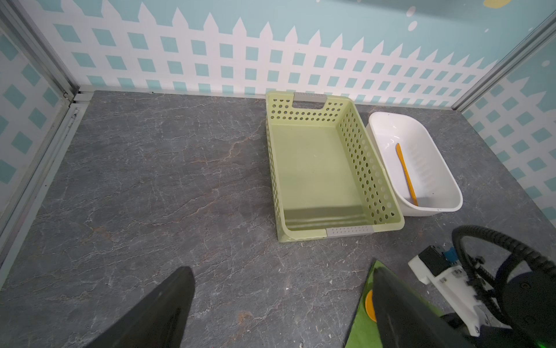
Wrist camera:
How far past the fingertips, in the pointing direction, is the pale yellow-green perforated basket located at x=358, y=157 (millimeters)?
approximately 338 mm
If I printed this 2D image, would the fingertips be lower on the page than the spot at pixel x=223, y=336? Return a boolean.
false
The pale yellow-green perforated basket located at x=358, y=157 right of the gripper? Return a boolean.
true
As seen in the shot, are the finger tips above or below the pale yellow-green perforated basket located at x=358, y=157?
below
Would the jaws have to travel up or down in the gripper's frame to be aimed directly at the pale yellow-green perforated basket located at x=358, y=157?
down
